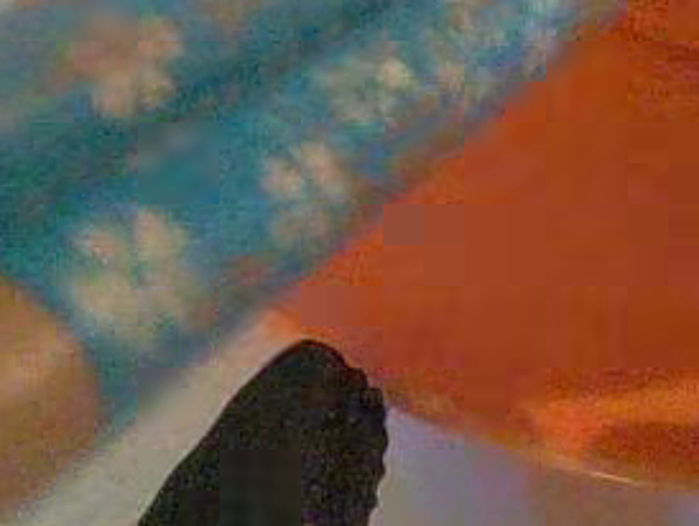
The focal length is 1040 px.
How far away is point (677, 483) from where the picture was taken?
0.10 metres

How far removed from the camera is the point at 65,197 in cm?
6.1

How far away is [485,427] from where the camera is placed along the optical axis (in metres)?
0.11

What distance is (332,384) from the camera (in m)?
0.09

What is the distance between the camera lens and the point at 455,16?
0.211 ft

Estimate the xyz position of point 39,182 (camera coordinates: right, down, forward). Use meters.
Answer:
(-0.017, -0.004, 0.062)

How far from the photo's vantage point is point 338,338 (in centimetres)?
11.2

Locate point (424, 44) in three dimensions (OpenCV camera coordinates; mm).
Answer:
(5, -13, 62)

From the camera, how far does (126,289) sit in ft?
0.19

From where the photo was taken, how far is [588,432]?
4.20 inches

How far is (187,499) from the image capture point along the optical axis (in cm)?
7.5
